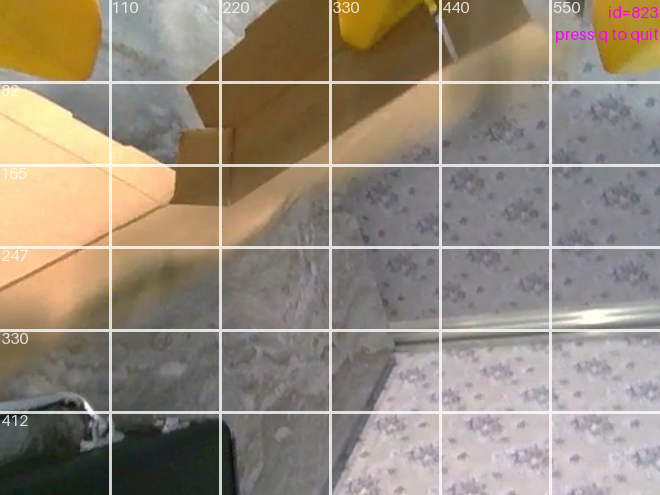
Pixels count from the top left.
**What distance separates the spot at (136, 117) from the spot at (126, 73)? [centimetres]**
Straight-line distance, the spot at (136, 117) to the spot at (126, 73): 3.7 centimetres.

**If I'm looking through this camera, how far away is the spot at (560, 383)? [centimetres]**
From where the picture was taken, the spot at (560, 383) is about 77.7 centimetres away.

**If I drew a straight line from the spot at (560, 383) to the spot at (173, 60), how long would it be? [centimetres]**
distance from the spot at (560, 383) to the spot at (173, 60) is roughly 61.0 centimetres

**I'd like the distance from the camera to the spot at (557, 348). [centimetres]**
The camera is separated from the spot at (557, 348) by 85.2 centimetres.

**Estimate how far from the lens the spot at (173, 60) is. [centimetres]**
From the lens, the spot at (173, 60) is about 56.1 centimetres away.

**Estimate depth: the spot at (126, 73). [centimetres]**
Seen from the camera, the spot at (126, 73) lies at a depth of 50.6 centimetres.

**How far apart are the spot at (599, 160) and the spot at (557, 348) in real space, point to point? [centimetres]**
The estimated distance from the spot at (557, 348) to the spot at (599, 160) is 27.2 centimetres.

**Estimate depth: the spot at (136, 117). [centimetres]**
The spot at (136, 117) lies at roughly 50.8 centimetres from the camera.

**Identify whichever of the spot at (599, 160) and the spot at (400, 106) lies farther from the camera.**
Between the spot at (400, 106) and the spot at (599, 160), the one that lies farther from the camera is the spot at (599, 160).

